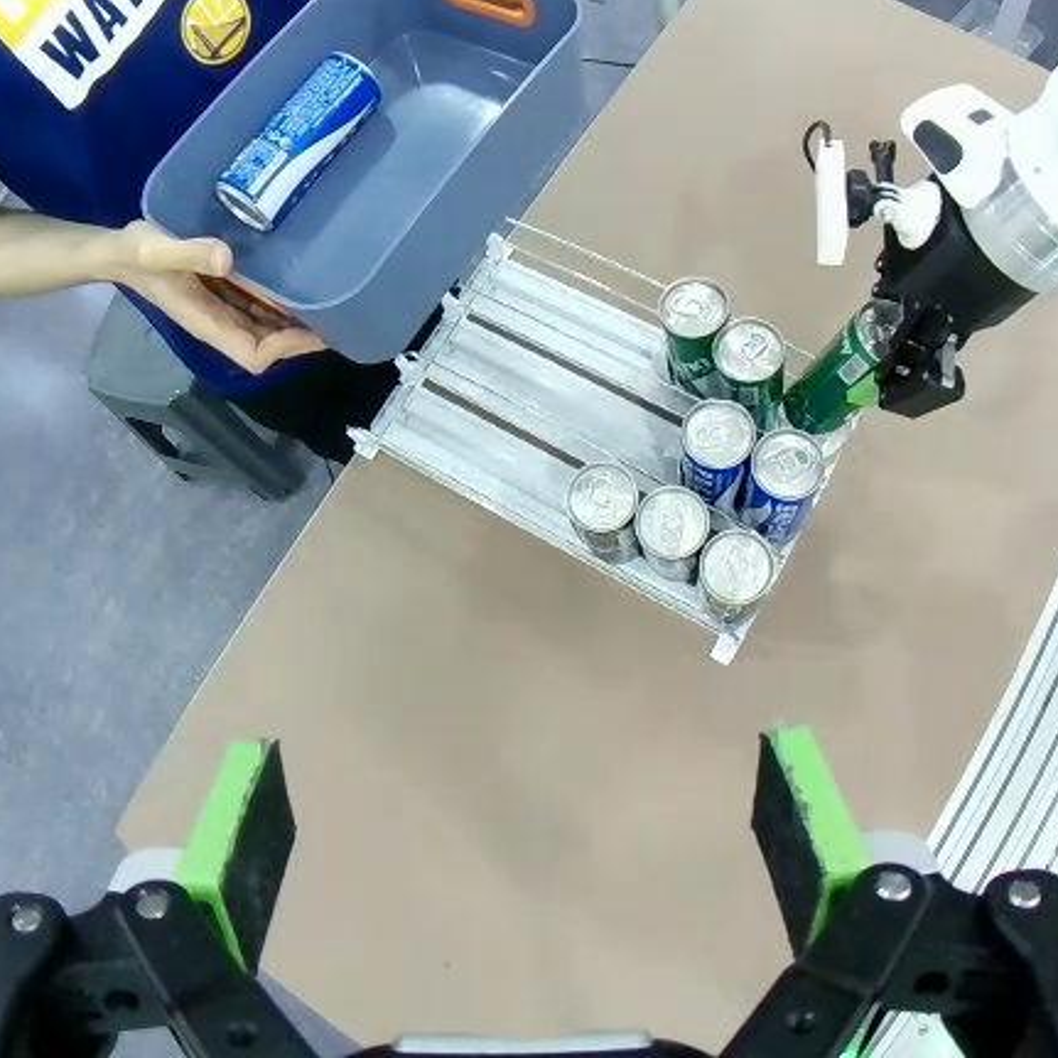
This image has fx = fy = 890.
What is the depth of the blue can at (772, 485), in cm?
60.6
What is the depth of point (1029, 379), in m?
0.711
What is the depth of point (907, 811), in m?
0.627
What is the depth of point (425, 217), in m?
0.490
